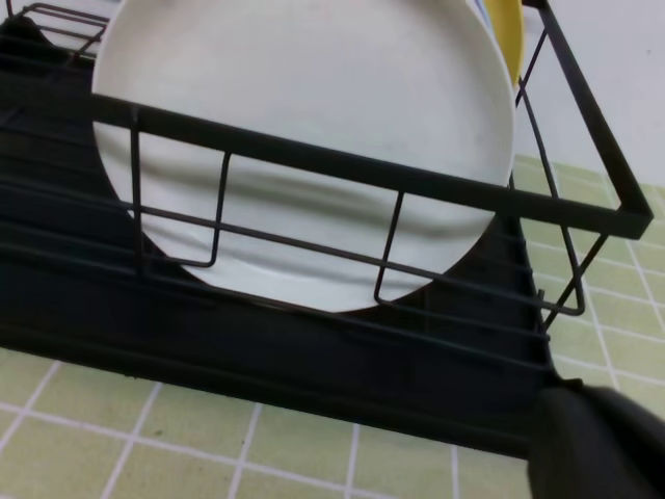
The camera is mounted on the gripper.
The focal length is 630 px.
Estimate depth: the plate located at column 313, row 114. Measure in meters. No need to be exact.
Close to 0.32 m.
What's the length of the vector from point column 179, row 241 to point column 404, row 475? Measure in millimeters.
Just about 160 mm.
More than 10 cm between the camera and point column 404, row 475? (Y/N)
Y.
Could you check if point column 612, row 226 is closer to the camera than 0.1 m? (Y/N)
N.
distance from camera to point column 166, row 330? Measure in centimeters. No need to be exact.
Maybe 31 cm.
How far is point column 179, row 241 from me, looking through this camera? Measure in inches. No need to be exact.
13 in from the camera.
